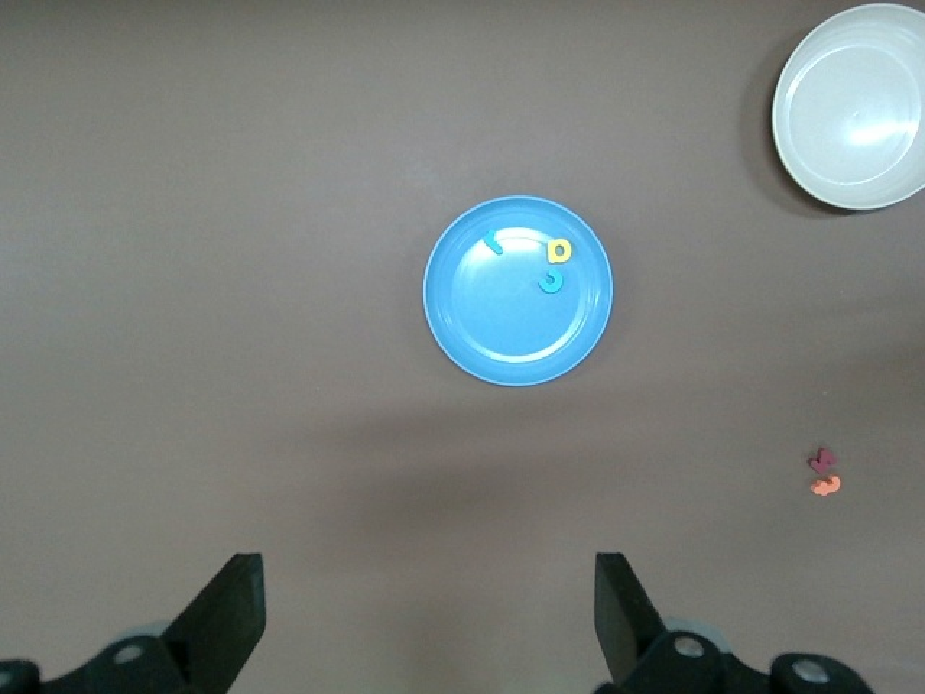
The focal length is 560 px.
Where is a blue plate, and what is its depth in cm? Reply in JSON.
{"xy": [518, 281], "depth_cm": 59.9}
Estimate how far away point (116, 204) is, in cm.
59.4
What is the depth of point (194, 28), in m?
0.571
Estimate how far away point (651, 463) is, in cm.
63.5
